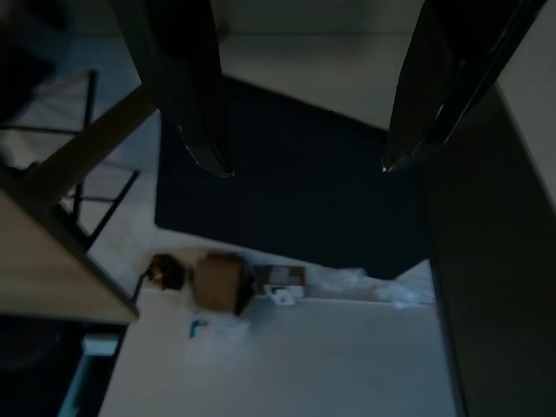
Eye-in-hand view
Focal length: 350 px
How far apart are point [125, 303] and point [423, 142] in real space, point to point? approx 0.424 meters
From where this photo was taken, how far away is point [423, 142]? Roughly 0.084 meters from the viewpoint.
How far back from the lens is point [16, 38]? Looks like 0.903 meters.
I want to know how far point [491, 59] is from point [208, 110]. Estimated: 0.056 meters.
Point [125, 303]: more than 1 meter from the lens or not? No
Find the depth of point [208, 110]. Approximately 0.076 meters.
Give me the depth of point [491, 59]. 0.065 meters.
